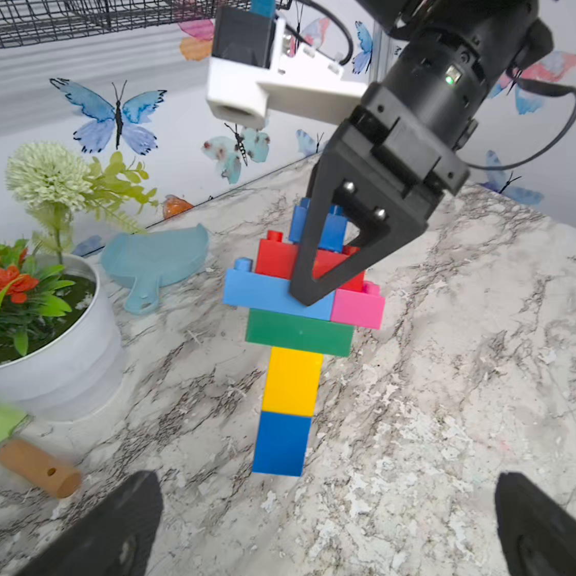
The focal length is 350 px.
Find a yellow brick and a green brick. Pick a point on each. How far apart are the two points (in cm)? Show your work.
Yellow brick: at (294, 366), depth ~ 20.3 cm
Green brick: at (273, 329), depth ~ 19.4 cm
Offset across the image ~ 2.4 cm
Depth offset = 20.3 - 19.4 = 0.9 cm
Straight-line distance = sqrt(offset across the image**2 + depth offset**2) = sqrt(2.4**2 + 0.9**2) = 2.6 cm
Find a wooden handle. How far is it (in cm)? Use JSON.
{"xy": [23, 458], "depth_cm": 30.1}
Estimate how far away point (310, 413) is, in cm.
21.3
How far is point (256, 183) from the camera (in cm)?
66.1
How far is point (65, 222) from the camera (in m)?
0.336
